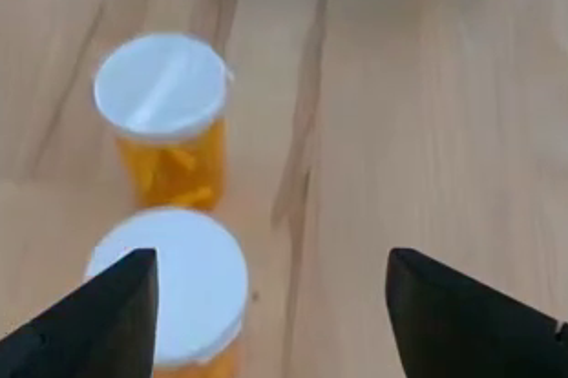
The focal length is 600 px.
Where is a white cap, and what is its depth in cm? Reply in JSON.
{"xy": [201, 267], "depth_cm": 16.3}
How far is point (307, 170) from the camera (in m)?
0.254
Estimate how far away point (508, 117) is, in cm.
26.3
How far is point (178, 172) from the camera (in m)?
0.223
